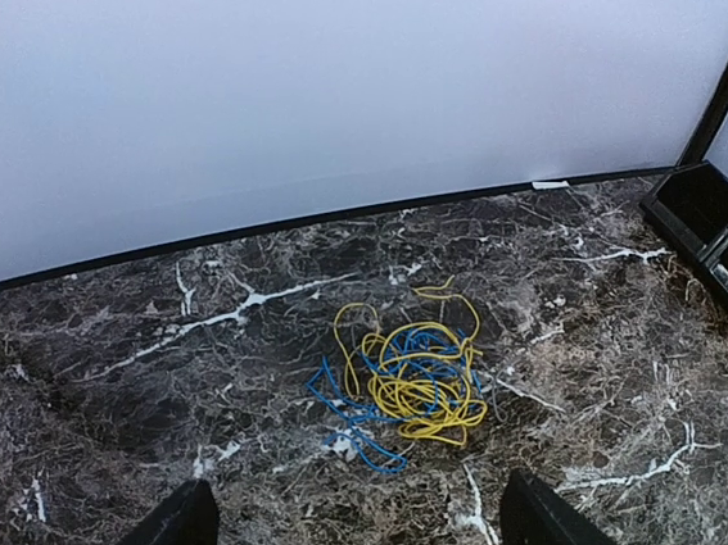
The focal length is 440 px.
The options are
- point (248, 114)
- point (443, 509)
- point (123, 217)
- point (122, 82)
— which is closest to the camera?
point (443, 509)

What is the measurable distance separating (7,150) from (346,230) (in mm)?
370

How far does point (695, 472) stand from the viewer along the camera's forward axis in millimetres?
304

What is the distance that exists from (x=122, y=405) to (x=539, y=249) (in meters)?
0.458

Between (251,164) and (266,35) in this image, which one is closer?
(266,35)

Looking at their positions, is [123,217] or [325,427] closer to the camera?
[325,427]

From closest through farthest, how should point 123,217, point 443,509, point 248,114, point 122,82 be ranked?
point 443,509, point 122,82, point 248,114, point 123,217

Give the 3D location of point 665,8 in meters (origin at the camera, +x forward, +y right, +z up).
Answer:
(0.423, 0.410, 0.354)

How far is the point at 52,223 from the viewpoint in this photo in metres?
0.396

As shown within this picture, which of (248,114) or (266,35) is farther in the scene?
(248,114)

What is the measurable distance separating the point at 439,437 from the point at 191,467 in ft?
0.645

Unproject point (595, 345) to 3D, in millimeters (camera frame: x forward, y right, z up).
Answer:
(397, 232, -73)

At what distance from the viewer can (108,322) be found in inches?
14.88

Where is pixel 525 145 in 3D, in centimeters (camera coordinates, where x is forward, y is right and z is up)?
(54.2, 21.5, 16.8)

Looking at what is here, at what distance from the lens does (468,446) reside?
0.328 metres

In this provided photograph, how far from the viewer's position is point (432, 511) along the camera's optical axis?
0.959 ft

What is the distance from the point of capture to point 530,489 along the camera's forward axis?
0.081 meters

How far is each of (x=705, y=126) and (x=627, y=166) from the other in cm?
20.4

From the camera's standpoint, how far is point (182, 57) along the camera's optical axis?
12.98 inches

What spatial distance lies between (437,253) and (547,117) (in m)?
0.247

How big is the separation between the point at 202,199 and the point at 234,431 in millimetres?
251

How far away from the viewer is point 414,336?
39.4 cm

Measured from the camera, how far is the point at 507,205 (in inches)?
20.70
